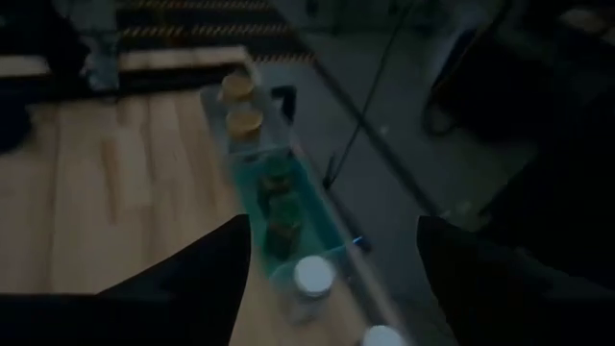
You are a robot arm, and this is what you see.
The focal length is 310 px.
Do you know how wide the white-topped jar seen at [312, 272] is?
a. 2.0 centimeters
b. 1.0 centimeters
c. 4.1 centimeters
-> c.
